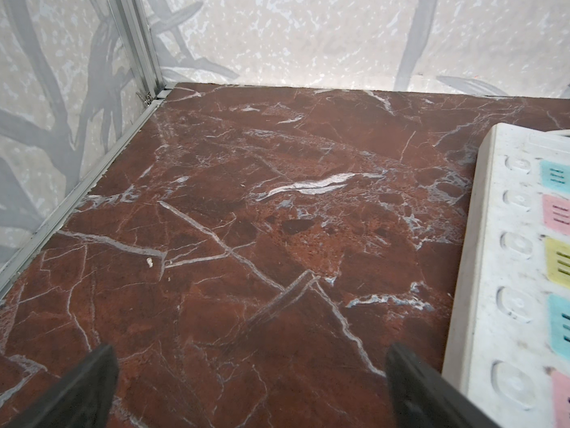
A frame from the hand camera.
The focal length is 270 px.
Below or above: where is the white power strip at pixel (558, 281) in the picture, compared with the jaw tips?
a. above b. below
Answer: a.
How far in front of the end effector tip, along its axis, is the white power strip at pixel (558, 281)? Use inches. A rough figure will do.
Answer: 2 inches
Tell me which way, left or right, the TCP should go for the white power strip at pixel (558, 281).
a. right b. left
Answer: a.
